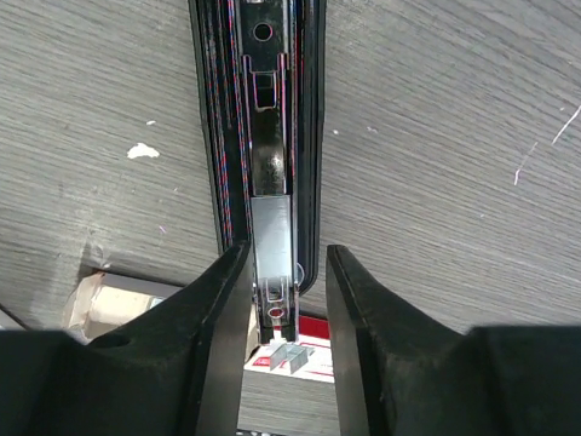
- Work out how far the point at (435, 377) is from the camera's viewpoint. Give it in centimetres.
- 4.6 cm
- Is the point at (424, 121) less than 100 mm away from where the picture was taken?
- no
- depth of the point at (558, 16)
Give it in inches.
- 5.6 in
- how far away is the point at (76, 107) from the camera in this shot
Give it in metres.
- 0.151 m
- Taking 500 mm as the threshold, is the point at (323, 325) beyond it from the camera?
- no
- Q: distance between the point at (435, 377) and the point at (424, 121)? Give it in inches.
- 5.3 in
